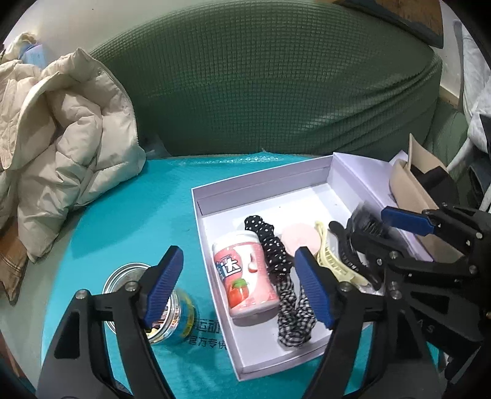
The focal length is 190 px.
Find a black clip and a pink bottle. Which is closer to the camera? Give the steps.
Black clip: pixel (348, 252), depth ~ 19.5 cm
Pink bottle: pixel (245, 276), depth ~ 16.0 cm
Depths: 16.0 < 19.5
Answer: pink bottle
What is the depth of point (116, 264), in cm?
22.6
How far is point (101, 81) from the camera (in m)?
0.265
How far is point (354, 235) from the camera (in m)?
0.128
